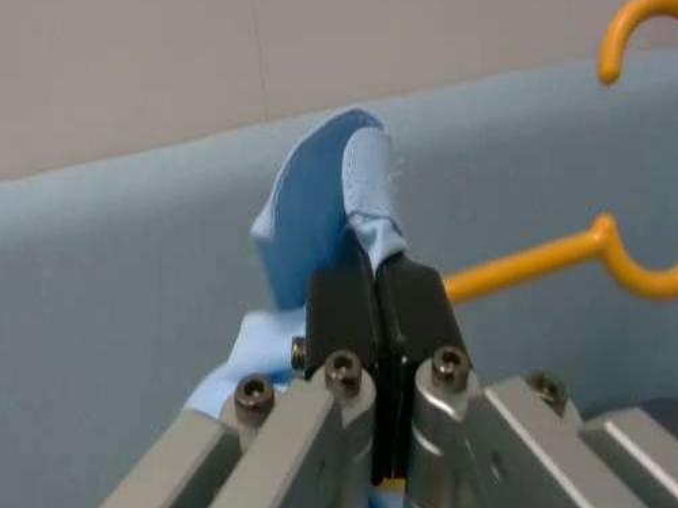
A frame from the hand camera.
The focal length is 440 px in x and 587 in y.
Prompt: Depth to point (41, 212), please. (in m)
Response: 0.481 m

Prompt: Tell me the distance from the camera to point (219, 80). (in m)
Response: 0.556 m

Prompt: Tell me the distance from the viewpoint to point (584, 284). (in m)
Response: 0.615 m

